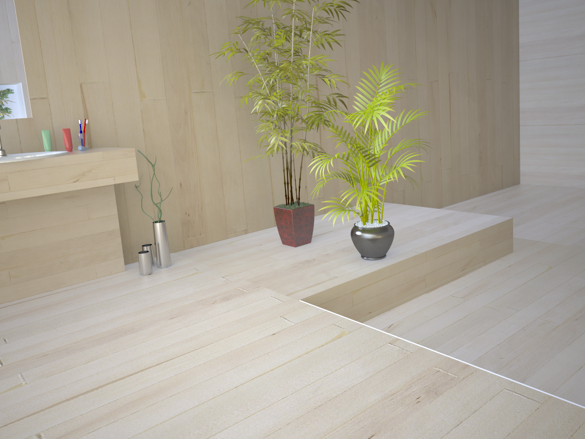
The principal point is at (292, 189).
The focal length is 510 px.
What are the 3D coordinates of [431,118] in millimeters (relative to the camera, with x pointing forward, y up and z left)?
(5245, 737, -1437)

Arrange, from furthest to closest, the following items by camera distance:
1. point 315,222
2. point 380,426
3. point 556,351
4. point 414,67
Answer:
1. point 414,67
2. point 315,222
3. point 556,351
4. point 380,426

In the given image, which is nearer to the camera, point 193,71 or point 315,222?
point 193,71

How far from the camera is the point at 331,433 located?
1.44m

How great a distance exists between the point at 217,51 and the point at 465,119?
10.5 ft

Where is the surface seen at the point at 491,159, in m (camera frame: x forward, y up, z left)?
(6.05, 0.36, -2.38)

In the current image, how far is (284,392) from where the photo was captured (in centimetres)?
166

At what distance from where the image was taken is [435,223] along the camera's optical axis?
12.3ft

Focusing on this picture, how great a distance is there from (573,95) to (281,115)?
425cm

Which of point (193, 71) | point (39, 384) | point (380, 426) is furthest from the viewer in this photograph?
point (193, 71)

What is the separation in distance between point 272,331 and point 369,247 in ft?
3.24

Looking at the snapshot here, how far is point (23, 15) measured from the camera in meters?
2.81

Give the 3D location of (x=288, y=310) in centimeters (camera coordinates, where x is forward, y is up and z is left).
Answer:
(234, -56, 2)

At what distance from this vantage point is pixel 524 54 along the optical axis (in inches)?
246

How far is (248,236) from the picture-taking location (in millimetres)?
3797

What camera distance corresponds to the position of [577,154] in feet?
19.5

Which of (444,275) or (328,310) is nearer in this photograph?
(328,310)

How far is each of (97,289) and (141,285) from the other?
25 cm

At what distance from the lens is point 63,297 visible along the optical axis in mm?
2760

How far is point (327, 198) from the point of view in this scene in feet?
14.4

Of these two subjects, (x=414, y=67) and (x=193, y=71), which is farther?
(x=414, y=67)

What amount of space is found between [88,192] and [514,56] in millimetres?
5359

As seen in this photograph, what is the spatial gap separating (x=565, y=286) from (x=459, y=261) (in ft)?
2.06
